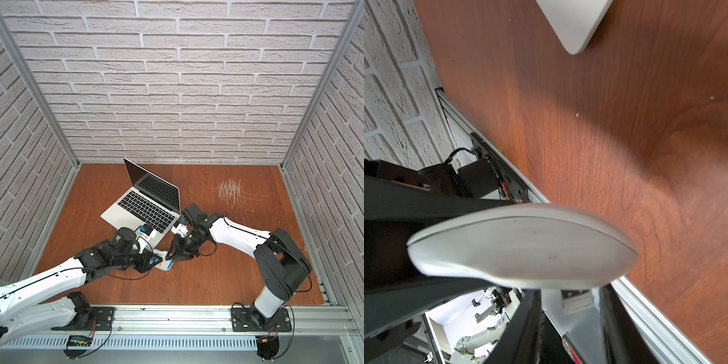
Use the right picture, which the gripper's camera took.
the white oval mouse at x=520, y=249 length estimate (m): 0.10
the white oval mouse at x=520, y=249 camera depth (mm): 81
